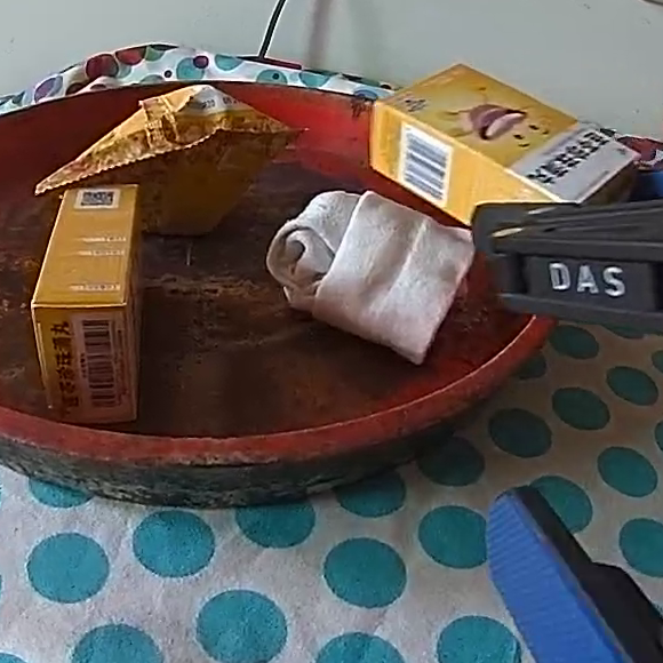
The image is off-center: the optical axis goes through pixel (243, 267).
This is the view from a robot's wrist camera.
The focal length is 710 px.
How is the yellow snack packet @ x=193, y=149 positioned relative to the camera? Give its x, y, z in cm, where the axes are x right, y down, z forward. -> (-1.9, -6.1, 30.1)
